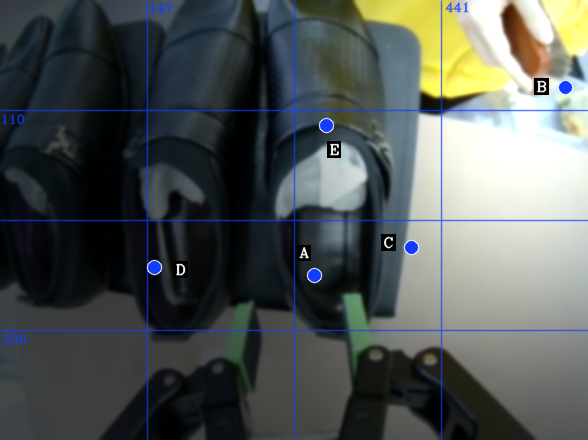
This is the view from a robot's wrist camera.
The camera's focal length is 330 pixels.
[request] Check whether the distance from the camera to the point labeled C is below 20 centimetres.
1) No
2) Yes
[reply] 1) No
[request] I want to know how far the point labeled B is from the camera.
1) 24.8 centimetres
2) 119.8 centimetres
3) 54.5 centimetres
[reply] 2) 119.8 centimetres
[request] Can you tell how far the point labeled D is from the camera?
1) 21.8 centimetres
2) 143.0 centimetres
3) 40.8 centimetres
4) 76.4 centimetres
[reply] 1) 21.8 centimetres
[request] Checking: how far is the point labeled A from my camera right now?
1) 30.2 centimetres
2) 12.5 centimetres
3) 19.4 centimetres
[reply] 3) 19.4 centimetres
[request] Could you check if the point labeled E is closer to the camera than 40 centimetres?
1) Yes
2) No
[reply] 1) Yes
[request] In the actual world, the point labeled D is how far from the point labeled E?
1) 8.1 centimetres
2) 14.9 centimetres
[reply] 2) 14.9 centimetres
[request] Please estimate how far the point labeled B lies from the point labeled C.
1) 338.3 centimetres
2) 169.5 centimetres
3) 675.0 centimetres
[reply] 2) 169.5 centimetres
